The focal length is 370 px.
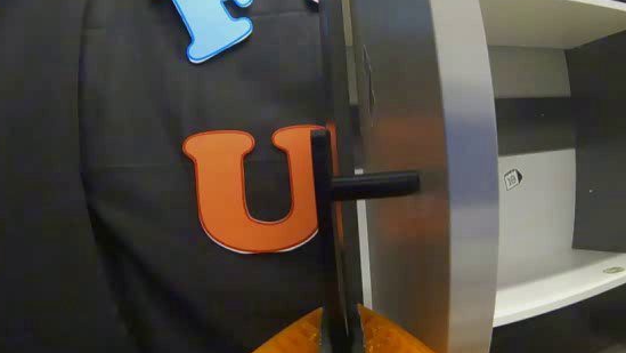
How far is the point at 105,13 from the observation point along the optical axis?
67.9cm

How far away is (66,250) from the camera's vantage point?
0.622 m

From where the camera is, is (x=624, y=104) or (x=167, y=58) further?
(x=167, y=58)

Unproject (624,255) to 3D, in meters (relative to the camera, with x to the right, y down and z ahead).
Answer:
(0.520, 0.168, 0.440)

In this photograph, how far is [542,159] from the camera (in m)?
0.582

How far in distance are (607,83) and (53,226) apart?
3.549 ft

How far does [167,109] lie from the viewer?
71.8 centimetres

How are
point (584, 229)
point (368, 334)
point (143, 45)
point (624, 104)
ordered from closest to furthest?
point (368, 334)
point (624, 104)
point (584, 229)
point (143, 45)

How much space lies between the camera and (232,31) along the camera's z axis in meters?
0.719

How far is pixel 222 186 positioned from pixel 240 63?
11.55 inches

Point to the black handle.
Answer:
(375,185)

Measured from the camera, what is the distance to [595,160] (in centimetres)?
52.5

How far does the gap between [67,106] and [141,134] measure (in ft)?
0.625

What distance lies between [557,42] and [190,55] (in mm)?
733

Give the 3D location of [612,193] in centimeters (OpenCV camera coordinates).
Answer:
(52.2, 4.7, 48.3)

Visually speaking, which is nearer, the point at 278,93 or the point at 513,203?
the point at 513,203

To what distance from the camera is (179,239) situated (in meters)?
0.739

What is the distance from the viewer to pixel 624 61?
0.400m
